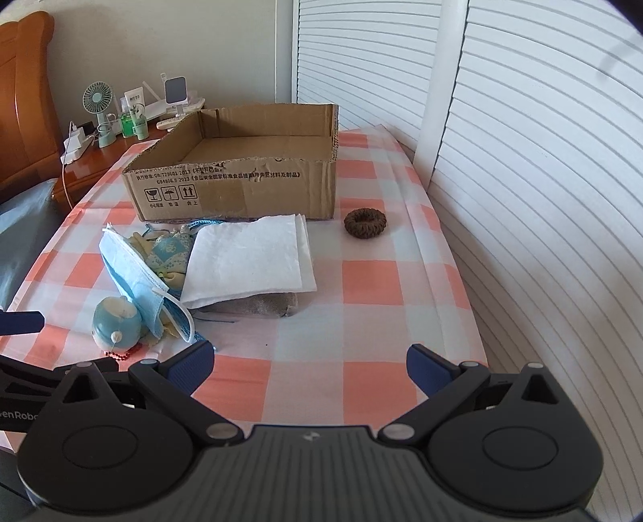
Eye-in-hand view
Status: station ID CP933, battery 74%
Where along the depth axis is the surface at (412, 336), counting from the camera? No need to be exact. -> About 0.24 metres
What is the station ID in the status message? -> The station ID is CP933.
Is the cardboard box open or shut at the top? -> Open at the top
For this image, determine the depth of the surface at (339, 332). No need to be exact. -> About 0.25 metres
Looking at this photo, what's the depth of the box at (240, 176)? No need to be exact. -> About 0.30 metres
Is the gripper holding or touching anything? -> No, the gripper isn't holding anything.
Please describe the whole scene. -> A surface covered with a checked red and white cloth has a cardboard box, a pile of small items including a blue face mask, and a dark brown ring-shaped object on it. Black gripper parts with blue pads are in the foreground. Behind are a wooden headboard, a bedside table with a small fan, and white slatted doors.
